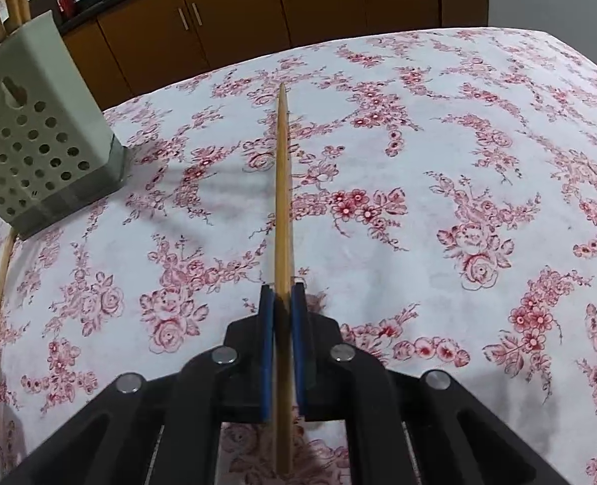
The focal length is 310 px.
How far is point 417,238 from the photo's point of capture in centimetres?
14.1

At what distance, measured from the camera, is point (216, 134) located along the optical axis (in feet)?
0.719

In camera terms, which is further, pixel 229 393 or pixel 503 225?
pixel 503 225

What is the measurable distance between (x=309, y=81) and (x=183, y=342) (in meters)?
0.229

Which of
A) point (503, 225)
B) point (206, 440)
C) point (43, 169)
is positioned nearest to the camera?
point (206, 440)

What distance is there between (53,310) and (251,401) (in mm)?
170

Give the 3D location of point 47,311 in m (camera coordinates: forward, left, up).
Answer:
(0.149, 0.162, -0.049)

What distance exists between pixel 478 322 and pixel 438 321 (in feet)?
0.062

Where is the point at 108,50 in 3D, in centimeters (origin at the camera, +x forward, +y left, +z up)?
(94.1, 80.4, 80.6)

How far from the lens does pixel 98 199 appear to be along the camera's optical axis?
0.200 metres

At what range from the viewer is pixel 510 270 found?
12.2cm

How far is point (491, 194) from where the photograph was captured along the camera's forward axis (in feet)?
0.482

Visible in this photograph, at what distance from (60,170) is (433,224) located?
0.805 feet

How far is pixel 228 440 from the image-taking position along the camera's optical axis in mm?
103

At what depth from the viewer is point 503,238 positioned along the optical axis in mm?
131

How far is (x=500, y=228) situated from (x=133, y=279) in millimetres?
198

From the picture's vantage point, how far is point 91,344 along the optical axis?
0.439ft

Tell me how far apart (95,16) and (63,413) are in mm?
1402

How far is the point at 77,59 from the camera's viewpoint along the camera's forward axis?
0.907 meters

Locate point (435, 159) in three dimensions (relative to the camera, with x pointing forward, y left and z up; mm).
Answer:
(169, -83, 49)

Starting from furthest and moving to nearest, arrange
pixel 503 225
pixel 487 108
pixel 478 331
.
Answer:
1. pixel 487 108
2. pixel 503 225
3. pixel 478 331

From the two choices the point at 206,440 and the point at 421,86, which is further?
the point at 421,86

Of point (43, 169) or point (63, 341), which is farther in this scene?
point (43, 169)
